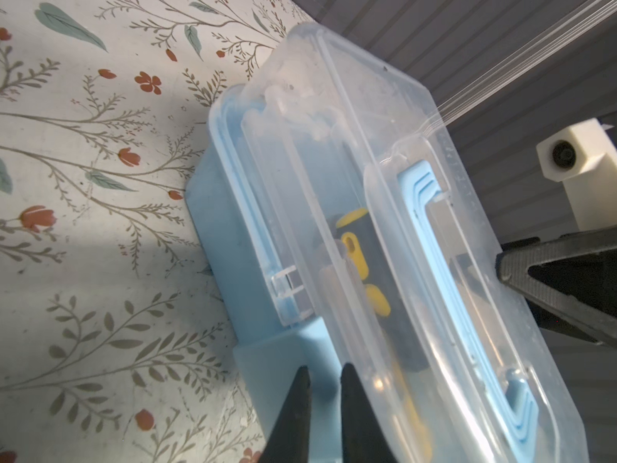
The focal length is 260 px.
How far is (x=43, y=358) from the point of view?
0.118 m

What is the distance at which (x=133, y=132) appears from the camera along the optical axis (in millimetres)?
173

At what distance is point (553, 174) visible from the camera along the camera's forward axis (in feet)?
0.613

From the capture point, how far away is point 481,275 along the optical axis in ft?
0.415

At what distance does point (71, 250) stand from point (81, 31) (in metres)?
0.135

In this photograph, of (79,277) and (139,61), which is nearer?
(79,277)

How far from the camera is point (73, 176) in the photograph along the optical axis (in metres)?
0.146

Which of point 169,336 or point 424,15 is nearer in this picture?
point 169,336

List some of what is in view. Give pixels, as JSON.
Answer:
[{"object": "blue latch block", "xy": [275, 352]}, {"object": "yellow-black knife", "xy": [359, 261]}]

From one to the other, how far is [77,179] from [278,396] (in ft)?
0.484

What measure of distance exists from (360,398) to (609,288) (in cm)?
16.3

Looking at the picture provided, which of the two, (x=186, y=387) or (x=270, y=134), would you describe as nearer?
(x=270, y=134)

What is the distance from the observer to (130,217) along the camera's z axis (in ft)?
0.510

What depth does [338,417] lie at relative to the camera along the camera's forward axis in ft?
0.328

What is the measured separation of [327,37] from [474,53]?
637mm

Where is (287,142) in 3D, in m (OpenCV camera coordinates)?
(-0.008, -0.035, 0.112)

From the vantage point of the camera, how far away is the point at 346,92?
0.313ft

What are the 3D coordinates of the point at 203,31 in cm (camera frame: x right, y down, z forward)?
(-9.4, -16.8, 24.1)
